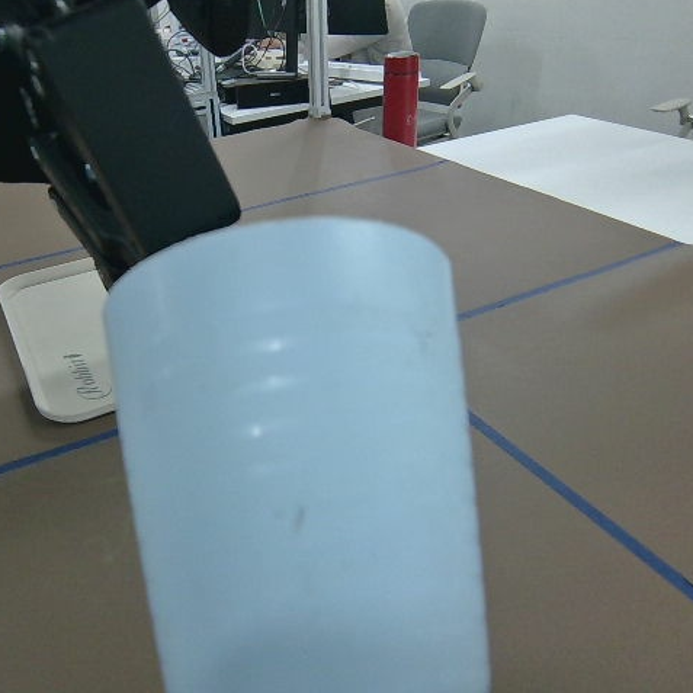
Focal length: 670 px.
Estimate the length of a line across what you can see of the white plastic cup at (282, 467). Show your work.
Physical size ≈ 7.2 cm
Edges: (129, 485), (468, 446)
Size in the image = √((468 - 129)² + (485 - 446)²) = 341 px
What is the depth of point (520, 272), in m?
0.710
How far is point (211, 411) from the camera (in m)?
0.126
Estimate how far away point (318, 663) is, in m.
0.120
